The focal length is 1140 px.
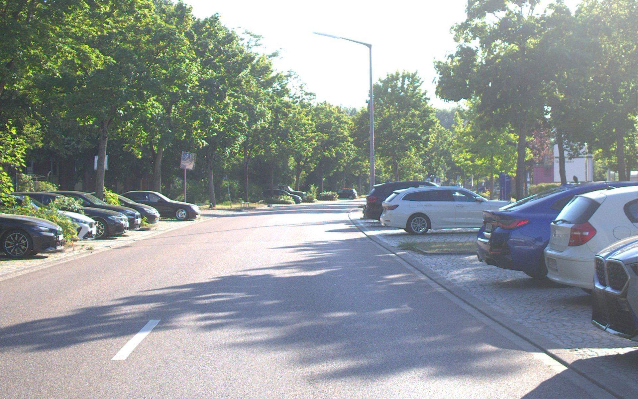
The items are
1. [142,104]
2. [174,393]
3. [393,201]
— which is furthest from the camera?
[142,104]

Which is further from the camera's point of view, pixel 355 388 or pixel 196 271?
pixel 196 271

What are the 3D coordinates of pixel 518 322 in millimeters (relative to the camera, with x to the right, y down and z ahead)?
(2254, 1411, 12742)

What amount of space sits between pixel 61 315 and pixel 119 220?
927 inches

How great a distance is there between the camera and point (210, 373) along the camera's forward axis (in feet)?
30.6

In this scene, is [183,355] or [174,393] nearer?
[174,393]

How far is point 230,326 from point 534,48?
49.4 feet

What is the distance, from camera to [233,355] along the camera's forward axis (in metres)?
10.2

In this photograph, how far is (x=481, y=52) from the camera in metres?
25.4

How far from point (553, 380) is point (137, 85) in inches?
1371

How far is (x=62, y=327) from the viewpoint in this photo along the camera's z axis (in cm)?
1281

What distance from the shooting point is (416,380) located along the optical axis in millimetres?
8958

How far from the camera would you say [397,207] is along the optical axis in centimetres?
3464

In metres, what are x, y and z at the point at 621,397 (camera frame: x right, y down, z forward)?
(2.20, 1.44, 8.20)

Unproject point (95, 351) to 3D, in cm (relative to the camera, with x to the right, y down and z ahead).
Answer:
(-206, 144, 1058)

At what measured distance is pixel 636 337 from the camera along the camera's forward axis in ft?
29.9

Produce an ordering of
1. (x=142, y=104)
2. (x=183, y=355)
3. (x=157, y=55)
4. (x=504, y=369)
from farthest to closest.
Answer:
(x=142, y=104)
(x=157, y=55)
(x=183, y=355)
(x=504, y=369)

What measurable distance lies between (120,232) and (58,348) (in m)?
26.5

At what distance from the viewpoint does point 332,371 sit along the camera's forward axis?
372 inches

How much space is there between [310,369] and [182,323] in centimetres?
356

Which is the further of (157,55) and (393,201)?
(157,55)

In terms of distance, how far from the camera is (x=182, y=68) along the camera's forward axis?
45.3m

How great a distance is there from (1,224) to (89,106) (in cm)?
1638
